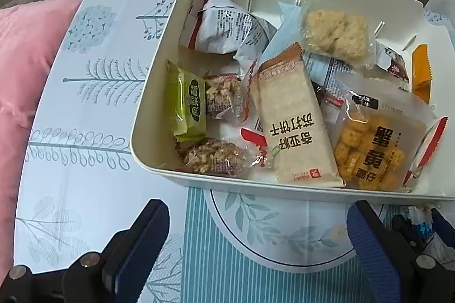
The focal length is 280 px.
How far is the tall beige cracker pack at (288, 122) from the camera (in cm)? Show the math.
True span ≈ 5.8 cm
Edges: (262, 131), (321, 113)
Span in pixels = √((321 − 262)² + (131 − 113)²) = 62 px
Depth = focal length × true span / span in pixels = 280 × 5.8 / 62 = 26.2 cm
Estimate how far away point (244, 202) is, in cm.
26.5
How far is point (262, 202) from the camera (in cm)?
26.7
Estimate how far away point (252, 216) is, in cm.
26.1
